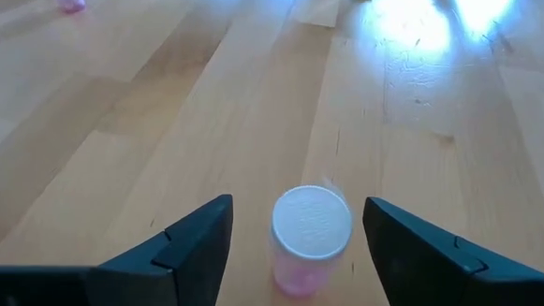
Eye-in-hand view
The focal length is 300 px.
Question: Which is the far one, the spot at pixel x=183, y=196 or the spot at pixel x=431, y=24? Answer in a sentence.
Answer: My answer is the spot at pixel x=431, y=24.

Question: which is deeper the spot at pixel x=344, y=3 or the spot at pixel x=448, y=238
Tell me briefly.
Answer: Looks like the spot at pixel x=344, y=3.

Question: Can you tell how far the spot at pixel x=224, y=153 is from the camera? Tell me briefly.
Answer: Depth: 19.0 centimetres.

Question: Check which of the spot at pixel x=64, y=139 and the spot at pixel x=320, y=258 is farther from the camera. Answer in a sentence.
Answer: The spot at pixel x=64, y=139 is more distant.

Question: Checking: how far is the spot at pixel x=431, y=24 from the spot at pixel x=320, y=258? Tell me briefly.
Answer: Close to 29.7 centimetres.

